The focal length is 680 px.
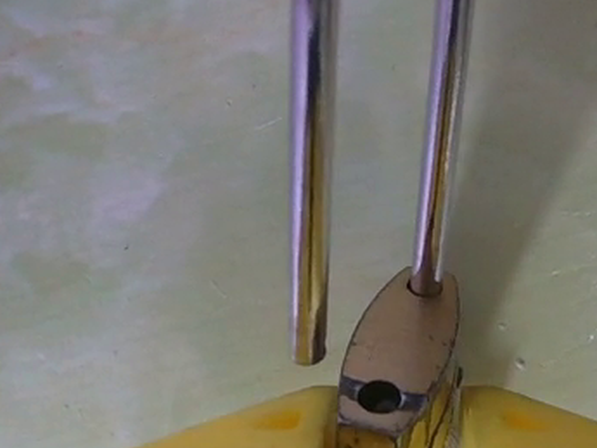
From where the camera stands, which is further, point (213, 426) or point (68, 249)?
point (68, 249)

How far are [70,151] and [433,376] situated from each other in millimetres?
69

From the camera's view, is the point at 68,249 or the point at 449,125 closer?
the point at 449,125

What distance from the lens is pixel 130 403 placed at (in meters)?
0.120

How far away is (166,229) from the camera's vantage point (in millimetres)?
114

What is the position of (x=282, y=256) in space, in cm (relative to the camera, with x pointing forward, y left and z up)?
(11.0, 0.2, -0.5)

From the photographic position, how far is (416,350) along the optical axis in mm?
86

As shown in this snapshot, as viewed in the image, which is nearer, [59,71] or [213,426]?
[213,426]

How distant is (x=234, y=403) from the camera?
11.6 centimetres

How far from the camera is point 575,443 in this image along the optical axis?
0.072 metres

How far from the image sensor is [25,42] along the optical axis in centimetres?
11.3

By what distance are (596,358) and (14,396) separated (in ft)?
0.315

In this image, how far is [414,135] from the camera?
103 millimetres

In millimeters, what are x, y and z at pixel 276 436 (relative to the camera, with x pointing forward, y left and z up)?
(78, 2, -23)

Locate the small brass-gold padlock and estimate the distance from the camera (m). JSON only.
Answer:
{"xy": [397, 360], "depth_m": 0.085}

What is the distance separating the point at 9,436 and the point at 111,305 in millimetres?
30

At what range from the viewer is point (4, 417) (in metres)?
0.125

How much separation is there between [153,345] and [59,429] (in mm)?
23

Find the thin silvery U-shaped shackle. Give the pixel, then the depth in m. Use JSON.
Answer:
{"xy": [310, 96], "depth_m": 0.067}
